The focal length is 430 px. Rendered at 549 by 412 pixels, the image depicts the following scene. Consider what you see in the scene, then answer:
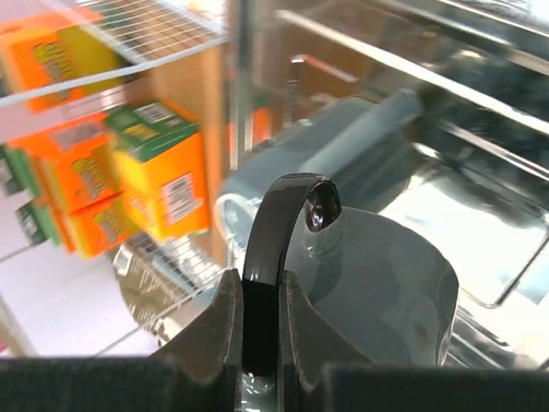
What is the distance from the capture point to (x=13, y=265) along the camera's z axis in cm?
65.7

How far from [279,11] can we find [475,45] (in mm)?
138

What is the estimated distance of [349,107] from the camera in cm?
26.8

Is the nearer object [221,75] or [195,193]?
[221,75]

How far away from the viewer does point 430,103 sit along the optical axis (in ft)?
0.824

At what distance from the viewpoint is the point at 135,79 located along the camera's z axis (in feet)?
1.556

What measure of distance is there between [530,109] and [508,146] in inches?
0.90

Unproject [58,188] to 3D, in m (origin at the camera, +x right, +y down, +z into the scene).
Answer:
(-0.233, -0.019, 0.458)

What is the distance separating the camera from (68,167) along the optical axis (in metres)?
0.450

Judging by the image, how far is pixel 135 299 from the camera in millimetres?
757

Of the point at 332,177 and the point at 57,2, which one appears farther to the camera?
the point at 57,2

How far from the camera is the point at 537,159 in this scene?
222 millimetres

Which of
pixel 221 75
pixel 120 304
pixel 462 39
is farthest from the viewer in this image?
pixel 120 304

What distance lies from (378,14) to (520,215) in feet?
0.458

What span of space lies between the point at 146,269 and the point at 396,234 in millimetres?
608

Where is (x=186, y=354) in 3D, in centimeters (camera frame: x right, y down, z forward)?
(-1.6, 2.7, 7.6)

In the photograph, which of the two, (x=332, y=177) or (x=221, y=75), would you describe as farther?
(x=221, y=75)

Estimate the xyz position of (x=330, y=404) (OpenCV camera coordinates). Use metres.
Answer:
(0.004, 0.015, 0.032)

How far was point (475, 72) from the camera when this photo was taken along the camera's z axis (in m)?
0.225

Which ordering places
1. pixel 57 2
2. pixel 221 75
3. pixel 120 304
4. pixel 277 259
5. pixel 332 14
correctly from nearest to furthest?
pixel 277 259, pixel 332 14, pixel 221 75, pixel 57 2, pixel 120 304

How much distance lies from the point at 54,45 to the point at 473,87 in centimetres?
35.7

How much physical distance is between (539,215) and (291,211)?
0.173 metres

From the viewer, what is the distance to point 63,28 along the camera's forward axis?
392 mm
